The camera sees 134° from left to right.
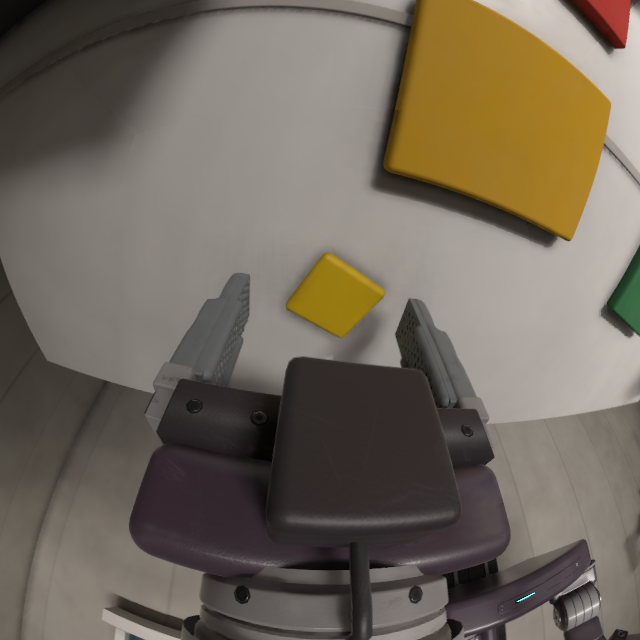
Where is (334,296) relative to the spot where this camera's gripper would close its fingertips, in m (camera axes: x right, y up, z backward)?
(0.005, 0.007, -0.017)

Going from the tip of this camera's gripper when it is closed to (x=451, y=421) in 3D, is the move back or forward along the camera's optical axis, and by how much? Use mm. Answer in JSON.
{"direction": "back", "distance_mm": 85}

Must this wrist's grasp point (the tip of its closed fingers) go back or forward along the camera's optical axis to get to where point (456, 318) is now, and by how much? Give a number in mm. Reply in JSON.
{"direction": "forward", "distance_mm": 36}

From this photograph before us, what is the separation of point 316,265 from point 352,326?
0.171ft

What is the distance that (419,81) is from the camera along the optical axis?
0.293 feet

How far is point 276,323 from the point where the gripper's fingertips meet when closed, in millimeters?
56

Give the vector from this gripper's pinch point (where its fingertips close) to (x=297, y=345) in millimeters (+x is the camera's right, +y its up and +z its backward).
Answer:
(-22, -28, -55)

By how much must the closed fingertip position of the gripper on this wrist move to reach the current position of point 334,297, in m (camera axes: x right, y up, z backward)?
(0.005, 0.006, -0.018)

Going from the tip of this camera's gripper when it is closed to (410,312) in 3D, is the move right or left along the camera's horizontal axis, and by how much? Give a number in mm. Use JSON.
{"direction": "right", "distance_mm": 46}

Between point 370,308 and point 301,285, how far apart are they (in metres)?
0.048

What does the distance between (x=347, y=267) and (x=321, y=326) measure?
0.157 feet

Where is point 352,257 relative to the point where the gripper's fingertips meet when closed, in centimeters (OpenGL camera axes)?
(1.6, 3.1, -0.9)

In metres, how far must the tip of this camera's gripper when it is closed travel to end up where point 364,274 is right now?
0.036

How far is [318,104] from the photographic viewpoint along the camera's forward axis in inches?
4.37

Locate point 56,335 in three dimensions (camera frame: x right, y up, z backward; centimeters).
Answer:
(-31.2, -1.8, -21.7)

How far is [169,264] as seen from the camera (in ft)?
0.555

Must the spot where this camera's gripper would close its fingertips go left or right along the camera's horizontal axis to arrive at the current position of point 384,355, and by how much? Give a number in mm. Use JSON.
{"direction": "right", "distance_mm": 48}

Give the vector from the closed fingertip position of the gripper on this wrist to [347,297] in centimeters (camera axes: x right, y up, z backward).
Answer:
(1.3, 0.6, -1.7)

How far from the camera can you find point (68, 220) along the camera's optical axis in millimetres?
141

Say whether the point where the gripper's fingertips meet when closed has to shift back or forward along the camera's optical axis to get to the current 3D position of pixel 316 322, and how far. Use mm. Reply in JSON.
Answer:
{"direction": "forward", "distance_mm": 30}
